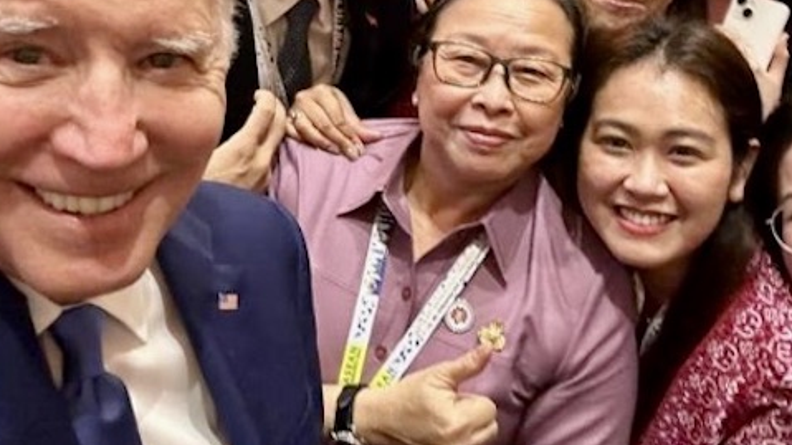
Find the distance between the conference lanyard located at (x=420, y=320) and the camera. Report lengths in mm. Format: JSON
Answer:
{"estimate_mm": 1156}
